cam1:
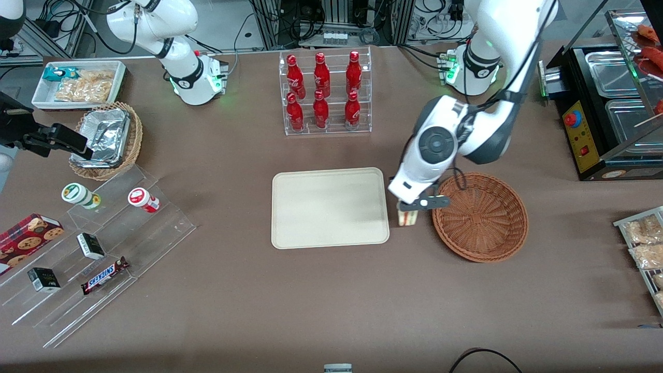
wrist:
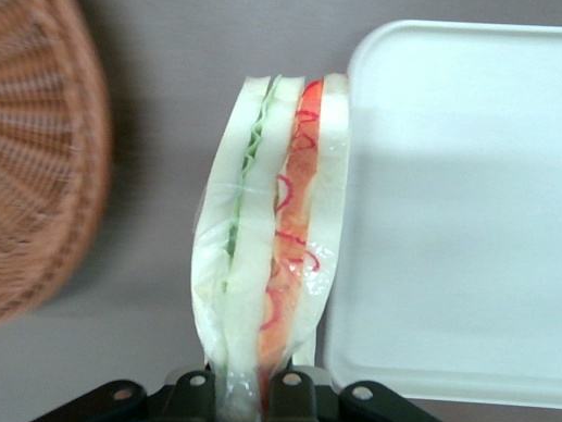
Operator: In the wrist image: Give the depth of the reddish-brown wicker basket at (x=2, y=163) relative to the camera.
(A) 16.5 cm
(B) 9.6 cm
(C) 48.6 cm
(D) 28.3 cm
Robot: D
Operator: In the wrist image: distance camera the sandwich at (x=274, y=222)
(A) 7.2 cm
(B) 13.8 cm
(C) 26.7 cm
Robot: B
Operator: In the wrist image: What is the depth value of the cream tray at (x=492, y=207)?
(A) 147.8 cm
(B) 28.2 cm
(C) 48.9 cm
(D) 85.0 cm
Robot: B
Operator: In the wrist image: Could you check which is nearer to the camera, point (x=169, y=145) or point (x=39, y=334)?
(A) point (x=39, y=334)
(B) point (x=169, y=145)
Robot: B
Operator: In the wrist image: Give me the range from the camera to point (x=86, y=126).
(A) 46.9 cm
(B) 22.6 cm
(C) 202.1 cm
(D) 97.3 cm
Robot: B
